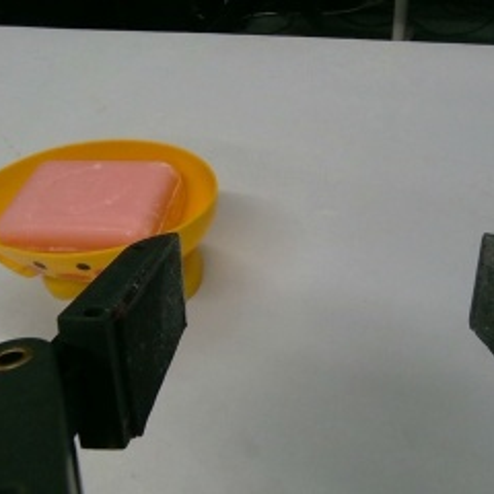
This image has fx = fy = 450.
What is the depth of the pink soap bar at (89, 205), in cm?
20.8
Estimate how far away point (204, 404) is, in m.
0.197
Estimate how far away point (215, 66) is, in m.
0.373
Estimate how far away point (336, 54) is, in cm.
36.2
